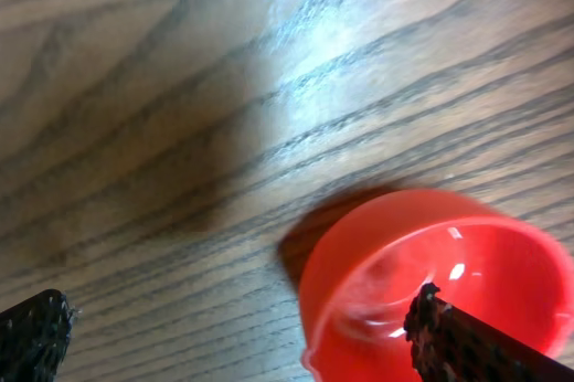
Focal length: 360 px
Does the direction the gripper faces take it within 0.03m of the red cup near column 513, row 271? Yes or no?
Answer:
No
